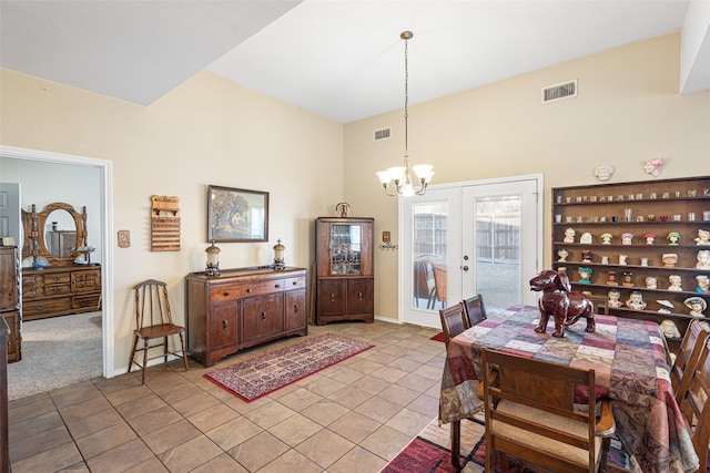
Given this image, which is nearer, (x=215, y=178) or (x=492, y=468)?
(x=492, y=468)

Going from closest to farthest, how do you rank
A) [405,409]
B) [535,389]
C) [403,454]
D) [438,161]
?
[535,389], [403,454], [405,409], [438,161]

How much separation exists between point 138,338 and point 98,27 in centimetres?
279

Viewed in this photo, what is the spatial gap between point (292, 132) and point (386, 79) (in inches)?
65.5

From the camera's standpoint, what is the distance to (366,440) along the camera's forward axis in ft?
7.77

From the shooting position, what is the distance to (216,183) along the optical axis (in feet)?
13.8

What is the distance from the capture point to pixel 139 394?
9.86 ft

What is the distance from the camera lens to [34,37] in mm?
2322

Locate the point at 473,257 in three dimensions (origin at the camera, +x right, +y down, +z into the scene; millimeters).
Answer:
(1600, 286, 4582)

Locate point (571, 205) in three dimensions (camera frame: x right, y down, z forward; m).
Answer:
(2.46, -0.35, 3.84)

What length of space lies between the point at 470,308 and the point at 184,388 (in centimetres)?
269

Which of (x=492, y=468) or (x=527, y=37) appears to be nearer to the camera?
(x=492, y=468)

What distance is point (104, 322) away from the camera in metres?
3.36

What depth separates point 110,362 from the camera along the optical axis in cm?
336

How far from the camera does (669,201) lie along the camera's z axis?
3301mm

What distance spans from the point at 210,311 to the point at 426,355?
8.15 ft

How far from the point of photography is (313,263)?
5.56 metres

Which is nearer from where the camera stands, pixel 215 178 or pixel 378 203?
pixel 215 178

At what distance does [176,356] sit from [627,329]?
4.14 m

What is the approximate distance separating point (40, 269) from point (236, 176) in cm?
413

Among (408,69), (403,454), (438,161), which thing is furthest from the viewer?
(438,161)

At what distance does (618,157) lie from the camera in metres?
3.57

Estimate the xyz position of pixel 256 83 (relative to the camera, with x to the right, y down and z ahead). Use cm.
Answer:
(-128, -199, 441)
